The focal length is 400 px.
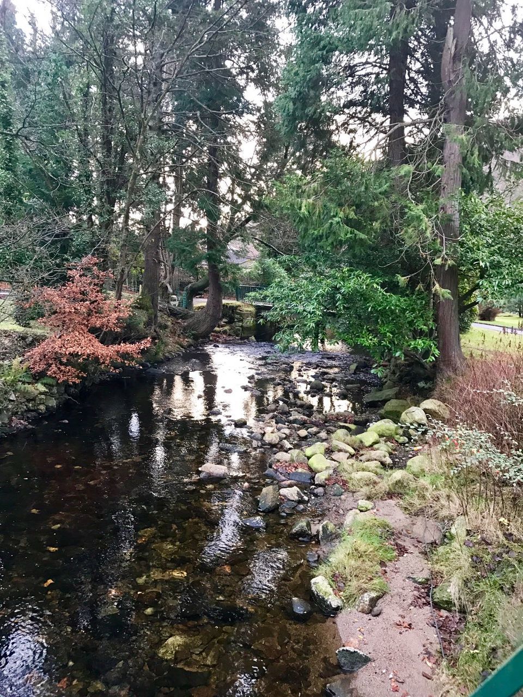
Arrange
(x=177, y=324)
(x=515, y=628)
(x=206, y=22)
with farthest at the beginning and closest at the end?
(x=177, y=324) > (x=206, y=22) > (x=515, y=628)

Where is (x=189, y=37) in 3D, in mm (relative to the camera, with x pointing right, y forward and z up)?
(-2018, 11164, 8690)

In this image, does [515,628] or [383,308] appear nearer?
[515,628]

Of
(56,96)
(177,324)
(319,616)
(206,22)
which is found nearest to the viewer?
(319,616)

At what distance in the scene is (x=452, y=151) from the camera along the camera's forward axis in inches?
280

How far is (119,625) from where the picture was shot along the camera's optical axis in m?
3.18

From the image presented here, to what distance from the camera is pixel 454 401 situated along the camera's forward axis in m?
5.69

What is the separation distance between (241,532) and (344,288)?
13.7 ft

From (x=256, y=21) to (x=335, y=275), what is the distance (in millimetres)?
9379

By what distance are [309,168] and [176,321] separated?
936 centimetres

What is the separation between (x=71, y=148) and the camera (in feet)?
31.4

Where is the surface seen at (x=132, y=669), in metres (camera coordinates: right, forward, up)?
(-0.91, 2.82, -2.27)

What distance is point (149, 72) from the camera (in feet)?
31.6

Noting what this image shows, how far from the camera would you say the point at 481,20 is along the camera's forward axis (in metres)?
7.70

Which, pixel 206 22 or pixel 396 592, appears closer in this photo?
pixel 396 592

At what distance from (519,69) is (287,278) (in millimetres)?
5438

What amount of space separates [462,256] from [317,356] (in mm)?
9551

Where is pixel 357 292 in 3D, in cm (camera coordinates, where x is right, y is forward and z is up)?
(168, 697, 98)

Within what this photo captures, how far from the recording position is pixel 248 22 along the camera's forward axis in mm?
11922

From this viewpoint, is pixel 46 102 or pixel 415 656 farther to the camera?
pixel 46 102

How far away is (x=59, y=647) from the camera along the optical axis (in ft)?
9.74

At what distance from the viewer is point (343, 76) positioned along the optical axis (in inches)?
327

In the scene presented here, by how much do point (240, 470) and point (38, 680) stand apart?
138 inches
